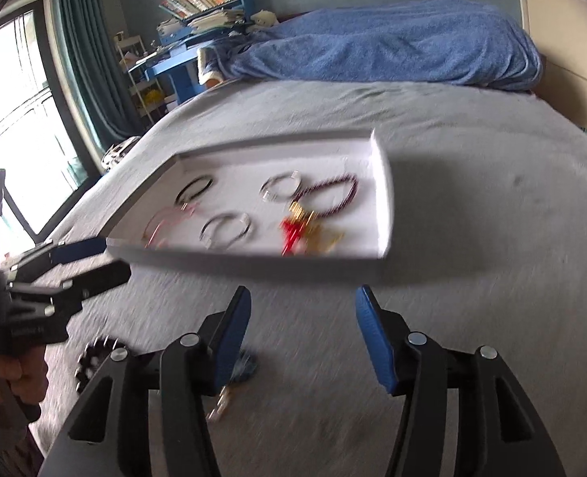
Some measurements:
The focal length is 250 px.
> Less than 50 cm from the camera: is that where pixel (510, 187) is? (yes/no)
yes
> What's the depth to pixel (488, 87)? Reply in plain English.
About 52.4 cm from the camera.
> Estimate the distance that separates pixel (393, 263) and pixel (392, 410). Reply in plain English.
Close to 10.4 cm.
> Estimate how far from the lens pixel (123, 290) is. Reply in plain English.
Depth: 20.6 cm.
> Tell me the distance from the viewpoint to pixel (334, 201). Reply in plain English.
That's 23.2 cm.
> Report the depth value at pixel (392, 56). Reply in plain English.
Somewhere near 63.0 cm.
> Tell me if pixel (392, 410) is beyond 5 cm from the camera. (yes/no)
yes
